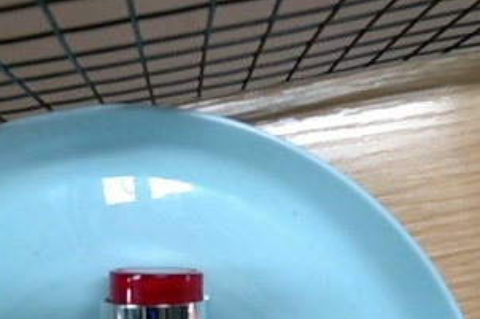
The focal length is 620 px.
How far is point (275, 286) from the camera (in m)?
0.173
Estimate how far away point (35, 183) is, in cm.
16.6
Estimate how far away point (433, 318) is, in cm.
16.4
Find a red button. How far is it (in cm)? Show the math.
Pixel: (147, 286)
Edge pixels: (110, 287), (202, 287)
Apparent size = 202 - 110 = 92 px
Real size ≈ 2.3 cm
Distance = focal length · real size / apparent size = 620 · 2.3 / 92 = 15.5 cm
